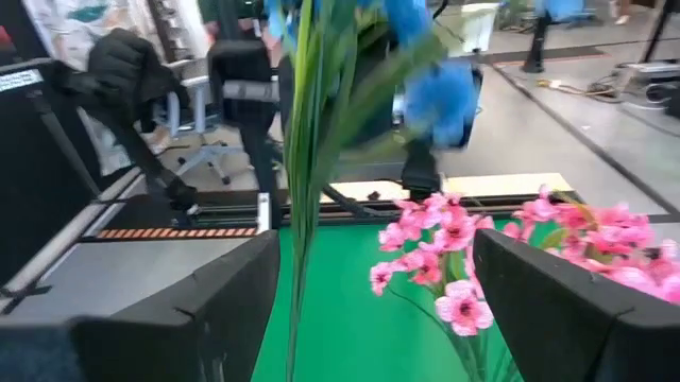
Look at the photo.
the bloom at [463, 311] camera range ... 0.232 m
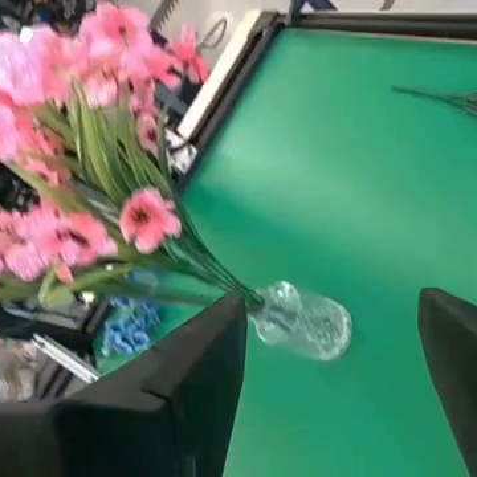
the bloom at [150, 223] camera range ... 0.217 m
